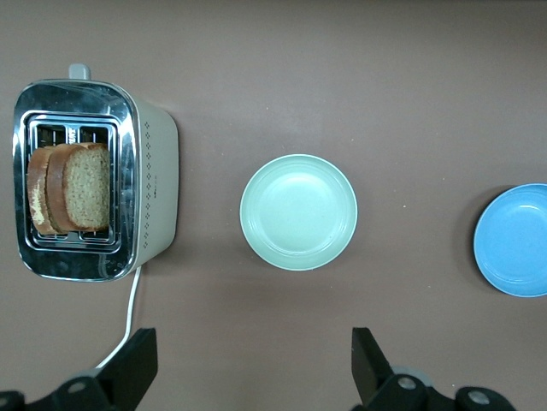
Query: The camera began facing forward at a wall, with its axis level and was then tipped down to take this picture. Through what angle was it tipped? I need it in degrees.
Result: 85
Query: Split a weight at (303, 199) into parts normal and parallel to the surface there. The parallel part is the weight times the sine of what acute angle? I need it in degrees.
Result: 1
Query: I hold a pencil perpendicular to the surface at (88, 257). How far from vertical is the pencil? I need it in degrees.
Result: 2
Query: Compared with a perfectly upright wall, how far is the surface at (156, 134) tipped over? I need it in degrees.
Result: 0
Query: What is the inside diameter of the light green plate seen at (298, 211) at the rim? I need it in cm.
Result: 18
